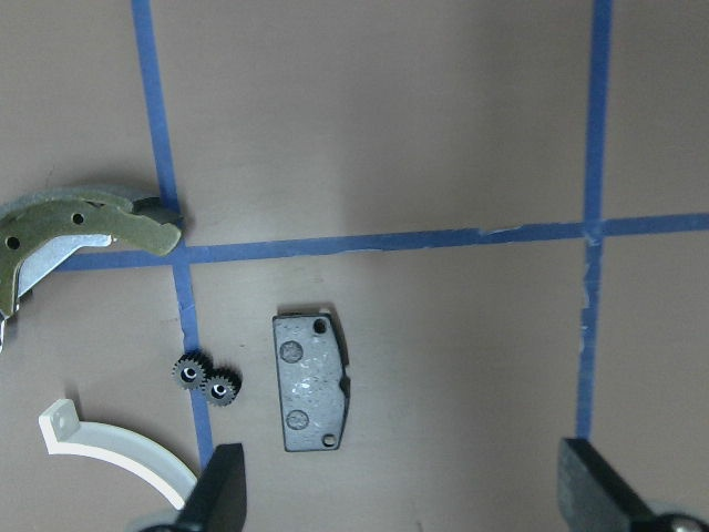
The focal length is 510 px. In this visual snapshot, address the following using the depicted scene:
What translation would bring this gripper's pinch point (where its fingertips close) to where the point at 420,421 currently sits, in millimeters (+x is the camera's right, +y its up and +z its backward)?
(27, -39, -163)

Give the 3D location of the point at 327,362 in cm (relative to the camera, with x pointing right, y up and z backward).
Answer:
(-1.8, -5.7, -30.7)

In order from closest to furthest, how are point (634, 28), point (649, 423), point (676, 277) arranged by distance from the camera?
point (634, 28) → point (676, 277) → point (649, 423)

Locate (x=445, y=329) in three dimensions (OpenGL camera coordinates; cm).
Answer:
(5.3, -3.7, -30.7)

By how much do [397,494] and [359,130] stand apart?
232 mm

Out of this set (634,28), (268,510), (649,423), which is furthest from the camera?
(268,510)

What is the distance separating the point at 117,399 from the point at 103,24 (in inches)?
8.72

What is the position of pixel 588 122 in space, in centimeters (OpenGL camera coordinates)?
(12.5, 7.9, -27.7)

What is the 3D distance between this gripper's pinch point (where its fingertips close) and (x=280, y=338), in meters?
0.16

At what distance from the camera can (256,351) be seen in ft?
1.04

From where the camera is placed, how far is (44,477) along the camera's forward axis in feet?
1.13

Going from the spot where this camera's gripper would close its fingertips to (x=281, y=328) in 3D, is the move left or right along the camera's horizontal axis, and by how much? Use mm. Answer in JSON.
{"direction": "left", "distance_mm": 57}

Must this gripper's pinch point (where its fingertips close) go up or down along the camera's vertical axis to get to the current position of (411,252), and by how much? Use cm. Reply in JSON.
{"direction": "up", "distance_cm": 6.7}

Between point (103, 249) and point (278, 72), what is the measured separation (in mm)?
146

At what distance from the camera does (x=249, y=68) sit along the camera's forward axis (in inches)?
10.92

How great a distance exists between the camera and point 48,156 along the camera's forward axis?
0.960 ft

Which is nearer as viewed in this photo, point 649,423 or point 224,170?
point 224,170

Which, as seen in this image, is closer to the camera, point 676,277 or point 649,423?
point 676,277

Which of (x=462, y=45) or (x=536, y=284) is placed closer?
(x=462, y=45)

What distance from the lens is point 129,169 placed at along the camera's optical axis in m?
0.29

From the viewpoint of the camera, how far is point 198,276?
306 millimetres

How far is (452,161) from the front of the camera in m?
0.28

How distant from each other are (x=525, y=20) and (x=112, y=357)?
12.12 inches

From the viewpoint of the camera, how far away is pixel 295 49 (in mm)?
274

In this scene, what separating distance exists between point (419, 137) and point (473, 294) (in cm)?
9.5

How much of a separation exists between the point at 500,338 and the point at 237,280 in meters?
0.16

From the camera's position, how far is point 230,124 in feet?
0.93
